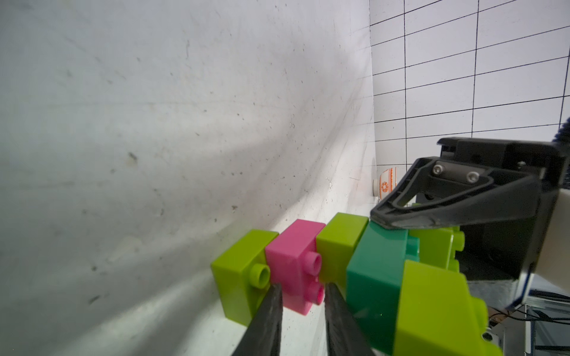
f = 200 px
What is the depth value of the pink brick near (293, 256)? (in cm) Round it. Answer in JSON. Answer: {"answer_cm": 9}
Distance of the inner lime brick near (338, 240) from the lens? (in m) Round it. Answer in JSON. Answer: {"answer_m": 0.10}
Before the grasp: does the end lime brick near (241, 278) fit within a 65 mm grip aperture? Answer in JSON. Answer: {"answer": true}
